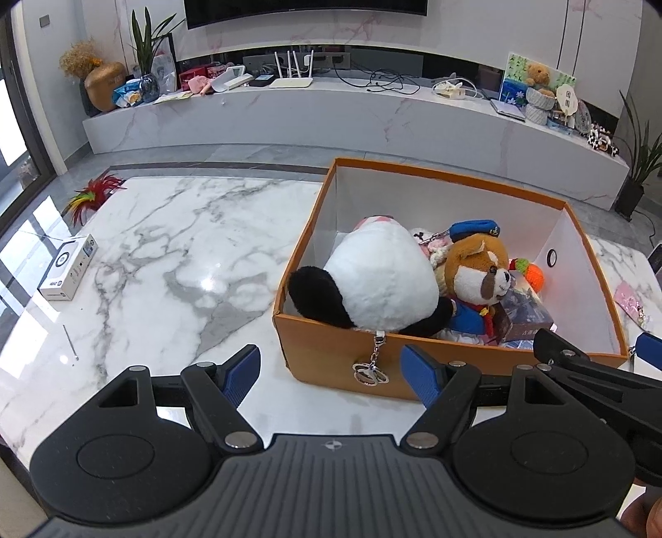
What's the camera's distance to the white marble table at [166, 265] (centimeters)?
~38.6 centimeters
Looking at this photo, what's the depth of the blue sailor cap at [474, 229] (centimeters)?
~24.1 centimeters
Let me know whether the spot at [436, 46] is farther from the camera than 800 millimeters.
yes
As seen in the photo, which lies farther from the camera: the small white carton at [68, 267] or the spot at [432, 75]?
the spot at [432, 75]
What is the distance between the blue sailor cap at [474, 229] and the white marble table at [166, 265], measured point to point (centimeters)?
~38.1 centimeters
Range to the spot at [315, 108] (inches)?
~49.4 inches
